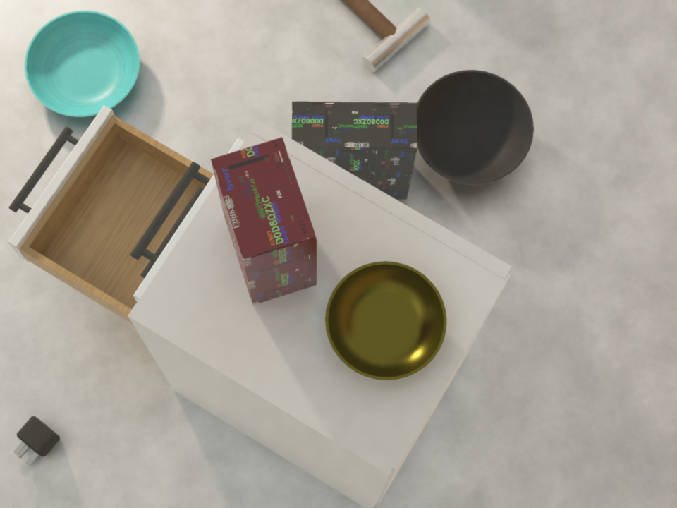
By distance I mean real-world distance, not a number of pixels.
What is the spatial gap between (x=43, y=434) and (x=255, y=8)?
0.672 metres

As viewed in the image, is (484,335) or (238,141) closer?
(238,141)

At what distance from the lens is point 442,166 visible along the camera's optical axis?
185.7cm

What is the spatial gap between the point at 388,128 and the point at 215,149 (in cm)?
31.4

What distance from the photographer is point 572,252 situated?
184.5 centimetres

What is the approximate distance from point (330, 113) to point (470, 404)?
43.2cm

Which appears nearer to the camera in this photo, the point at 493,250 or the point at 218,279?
the point at 218,279

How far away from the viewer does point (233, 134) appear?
1884 mm

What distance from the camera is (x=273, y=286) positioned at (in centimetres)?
131.5

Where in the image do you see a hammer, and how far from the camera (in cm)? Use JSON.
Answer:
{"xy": [387, 31], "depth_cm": 190.1}

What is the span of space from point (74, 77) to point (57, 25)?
3.02 inches

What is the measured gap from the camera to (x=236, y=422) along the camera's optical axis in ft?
5.594

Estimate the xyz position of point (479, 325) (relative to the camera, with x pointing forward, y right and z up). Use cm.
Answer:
(136.0, 14.3, -7.2)

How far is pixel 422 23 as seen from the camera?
1908 millimetres

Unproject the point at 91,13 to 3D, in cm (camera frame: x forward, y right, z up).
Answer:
(189.3, -34.7, 33.7)

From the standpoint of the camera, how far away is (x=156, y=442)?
1768 millimetres

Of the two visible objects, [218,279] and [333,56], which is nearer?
[218,279]

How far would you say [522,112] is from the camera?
1.849 meters

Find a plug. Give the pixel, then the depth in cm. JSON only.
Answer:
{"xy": [36, 439], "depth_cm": 172.6}
